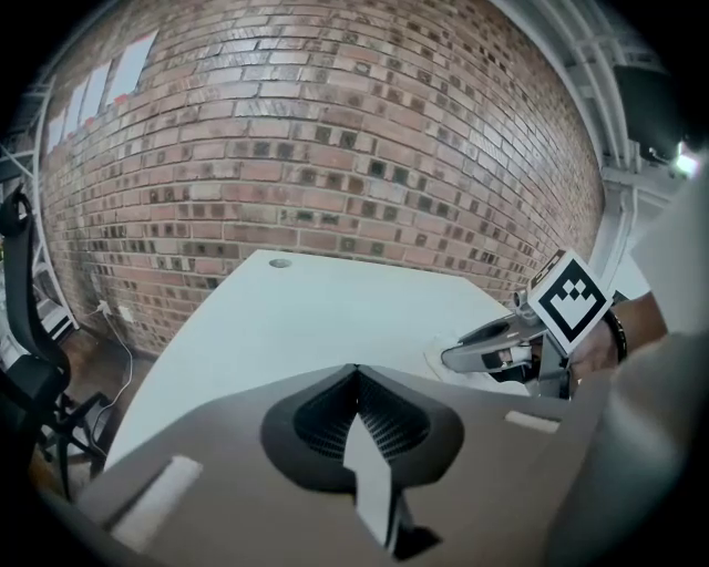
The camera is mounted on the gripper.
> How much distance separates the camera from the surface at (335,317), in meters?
0.264
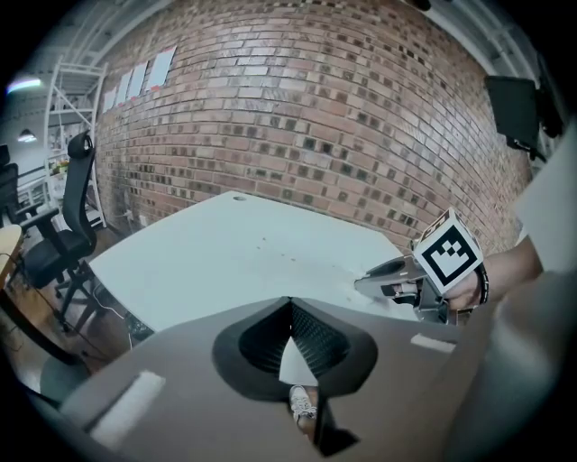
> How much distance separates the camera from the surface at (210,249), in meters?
0.239
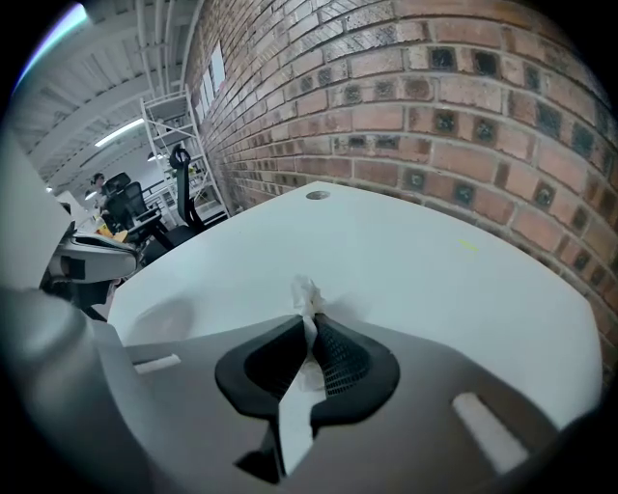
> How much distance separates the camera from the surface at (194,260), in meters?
0.200
